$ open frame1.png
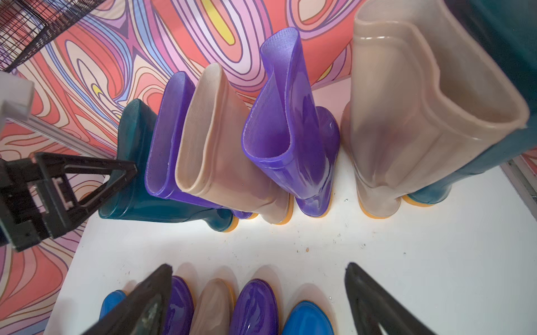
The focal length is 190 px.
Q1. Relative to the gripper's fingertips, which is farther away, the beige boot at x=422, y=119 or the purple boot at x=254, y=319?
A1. the purple boot

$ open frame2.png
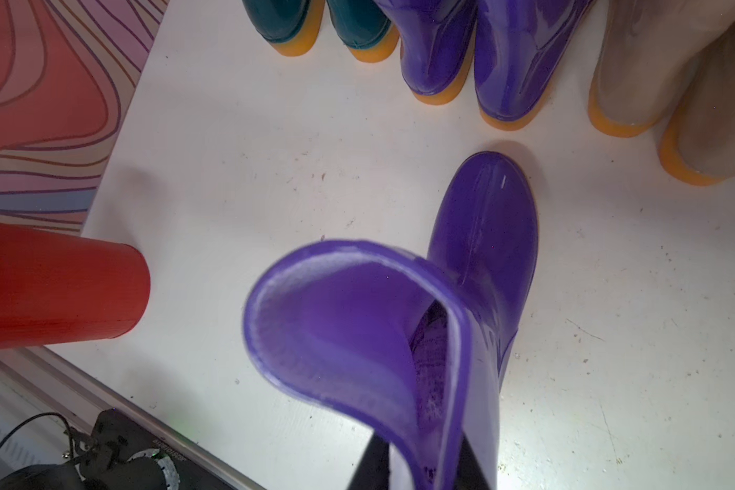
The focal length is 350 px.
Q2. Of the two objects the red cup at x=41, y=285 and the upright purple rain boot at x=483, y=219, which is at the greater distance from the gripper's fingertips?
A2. the red cup

